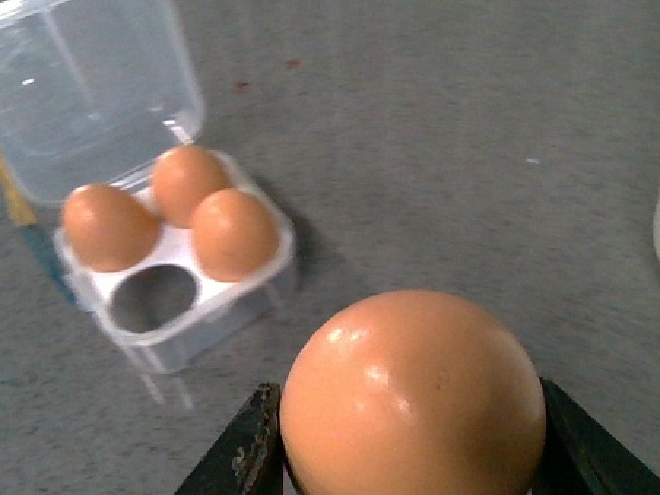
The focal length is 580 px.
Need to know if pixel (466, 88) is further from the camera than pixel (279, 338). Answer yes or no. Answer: Yes.
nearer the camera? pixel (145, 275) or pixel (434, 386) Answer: Pixel (434, 386).
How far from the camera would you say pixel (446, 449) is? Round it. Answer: About 8 cm.
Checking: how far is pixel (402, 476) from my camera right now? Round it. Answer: About 8 cm.
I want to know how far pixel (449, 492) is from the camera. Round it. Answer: About 8 cm.
